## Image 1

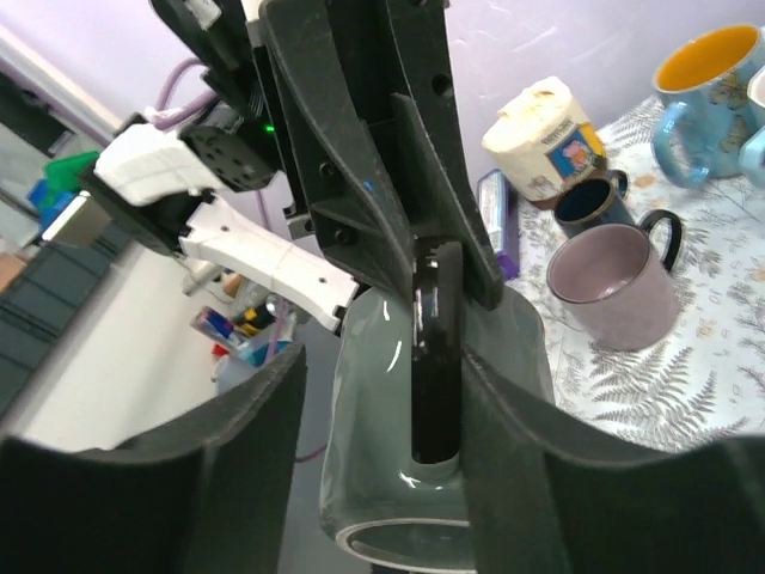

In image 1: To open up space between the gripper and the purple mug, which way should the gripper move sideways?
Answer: left
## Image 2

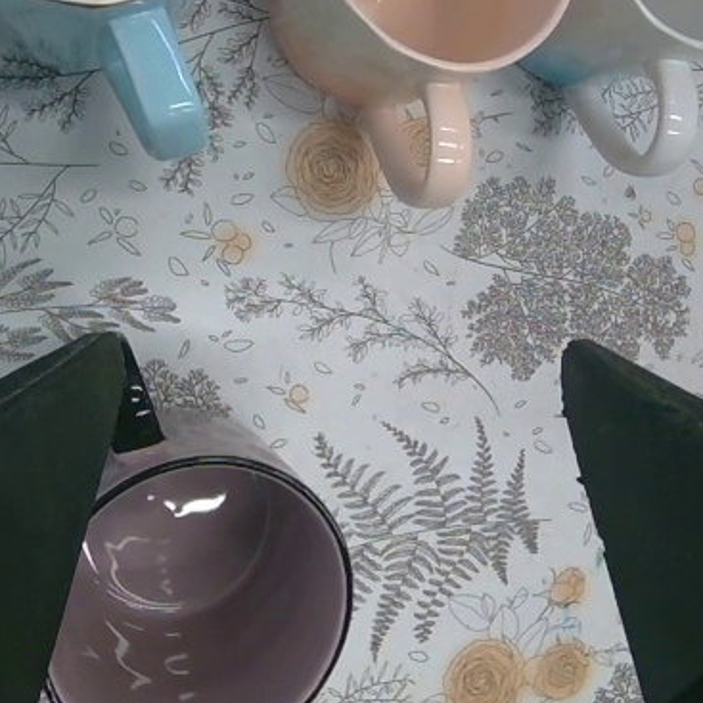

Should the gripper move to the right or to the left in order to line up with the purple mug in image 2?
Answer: left
